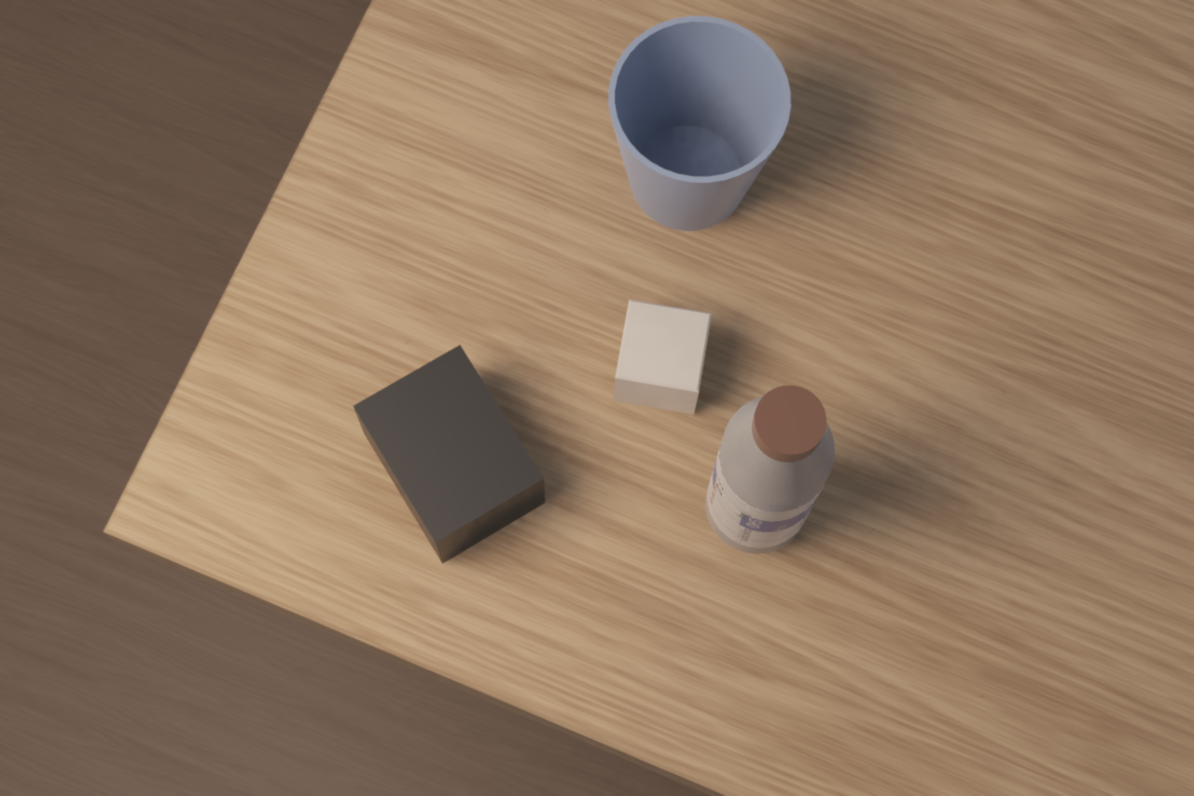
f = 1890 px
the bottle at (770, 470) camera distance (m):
0.80
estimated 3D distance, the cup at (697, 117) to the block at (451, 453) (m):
0.23
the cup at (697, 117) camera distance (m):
0.98
